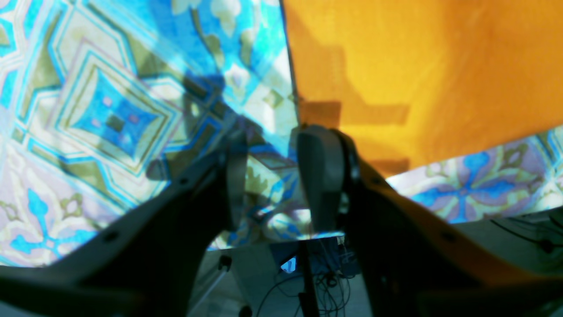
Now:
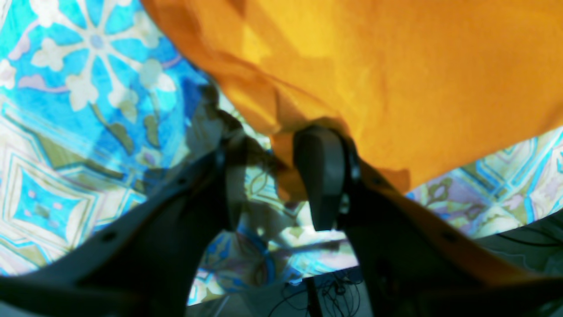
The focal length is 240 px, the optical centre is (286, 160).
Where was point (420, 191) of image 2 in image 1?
[496, 154]
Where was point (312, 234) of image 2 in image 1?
hidden
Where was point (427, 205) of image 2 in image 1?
[499, 170]
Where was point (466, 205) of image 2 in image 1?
[532, 176]
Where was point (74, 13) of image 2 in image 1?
out of view
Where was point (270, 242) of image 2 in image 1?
hidden
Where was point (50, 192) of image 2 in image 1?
[128, 102]
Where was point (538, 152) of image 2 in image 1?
out of view
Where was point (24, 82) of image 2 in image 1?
out of view
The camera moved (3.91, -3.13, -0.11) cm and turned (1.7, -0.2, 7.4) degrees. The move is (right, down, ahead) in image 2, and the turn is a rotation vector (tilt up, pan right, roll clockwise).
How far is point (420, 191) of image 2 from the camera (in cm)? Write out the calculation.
Match in image 1: (496, 154)
Lens distortion: small
Without the rotation = (496, 154) rotated by (-1.7, 0.2, -7.4) degrees = (495, 134)
Disparity in x = 495 - 420 = 75 px
Pixels from centre = 495 - 286 = 209 px
Depth = (focal length * move right - pixels from centre * move ahead) / disparity = (240 * 3.91 - 209 * (-0.11)) / 75 = (938.4 - (-22.99)) / 75 = 961.39 / 75 = 12.8 cm
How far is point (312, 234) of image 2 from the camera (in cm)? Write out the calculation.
Match in image 1: hidden, so can't triangulate
Depth ~ 13.7 cm
